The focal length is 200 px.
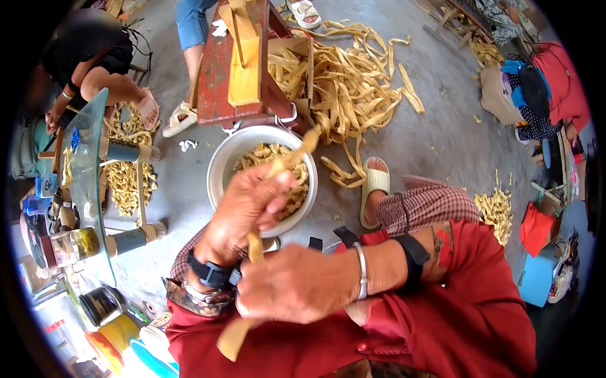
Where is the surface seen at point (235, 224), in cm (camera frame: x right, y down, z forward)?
(-7.4, 4.0, 19.8)

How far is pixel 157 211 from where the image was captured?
27.32 inches

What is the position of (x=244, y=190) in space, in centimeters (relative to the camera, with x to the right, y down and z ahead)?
(-6.8, 0.3, 21.5)

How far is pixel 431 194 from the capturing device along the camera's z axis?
32.4 centimetres

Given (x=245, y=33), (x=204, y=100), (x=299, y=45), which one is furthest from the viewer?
(x=299, y=45)

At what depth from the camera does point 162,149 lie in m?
0.686

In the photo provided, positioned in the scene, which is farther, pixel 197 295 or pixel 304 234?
pixel 304 234

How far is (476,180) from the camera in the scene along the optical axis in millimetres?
678

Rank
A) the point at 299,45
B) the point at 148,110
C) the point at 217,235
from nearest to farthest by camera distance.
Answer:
the point at 217,235, the point at 299,45, the point at 148,110

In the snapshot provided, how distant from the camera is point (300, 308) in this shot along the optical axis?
5.29 inches

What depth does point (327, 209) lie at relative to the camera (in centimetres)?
69.2

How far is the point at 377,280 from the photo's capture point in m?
0.171

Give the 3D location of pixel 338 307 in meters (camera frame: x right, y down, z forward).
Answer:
(0.032, 0.113, 0.157)

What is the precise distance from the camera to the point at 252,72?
0.239 meters

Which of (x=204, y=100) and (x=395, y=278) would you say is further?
(x=204, y=100)

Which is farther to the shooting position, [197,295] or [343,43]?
[343,43]

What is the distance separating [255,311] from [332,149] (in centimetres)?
61.8

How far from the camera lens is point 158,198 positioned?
27.32 inches

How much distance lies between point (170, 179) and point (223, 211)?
69.3 centimetres

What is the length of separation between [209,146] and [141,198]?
1.209ft

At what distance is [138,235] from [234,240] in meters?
0.636

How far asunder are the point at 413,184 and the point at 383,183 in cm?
14.1

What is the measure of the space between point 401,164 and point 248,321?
72.3 cm
